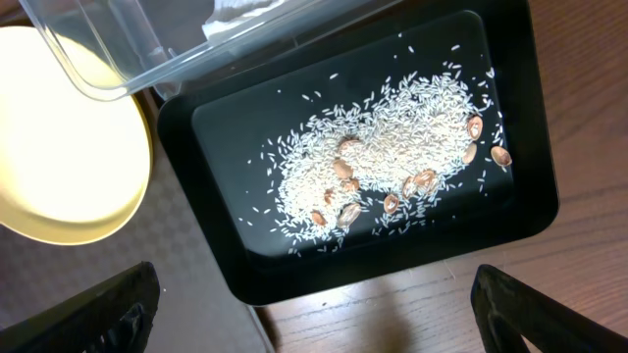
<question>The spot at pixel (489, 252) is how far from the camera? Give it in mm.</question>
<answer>296 mm</answer>
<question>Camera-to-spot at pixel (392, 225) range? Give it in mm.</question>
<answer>291 mm</answer>
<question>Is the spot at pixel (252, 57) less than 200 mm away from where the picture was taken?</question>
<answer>No</answer>
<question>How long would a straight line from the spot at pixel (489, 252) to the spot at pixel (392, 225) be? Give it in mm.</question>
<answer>97 mm</answer>
